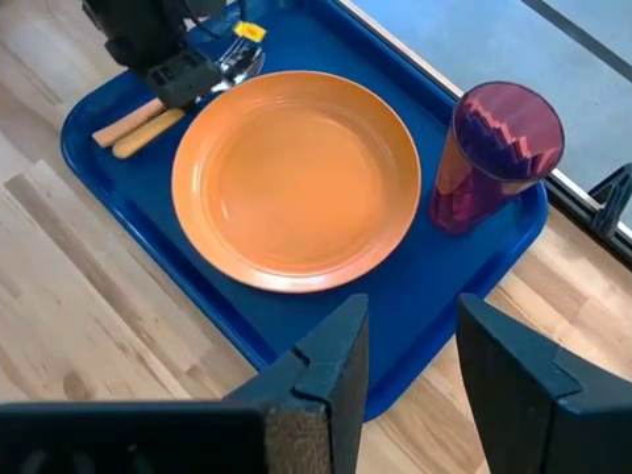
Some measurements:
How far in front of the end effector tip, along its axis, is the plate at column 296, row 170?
36.7 centimetres.
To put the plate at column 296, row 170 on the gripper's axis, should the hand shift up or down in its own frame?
Down.
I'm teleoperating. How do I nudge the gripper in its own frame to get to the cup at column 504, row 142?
8.6 centimetres to the right; 1.0 centimetres up; 23.5 centimetres forward.
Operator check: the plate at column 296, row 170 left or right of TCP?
Left.
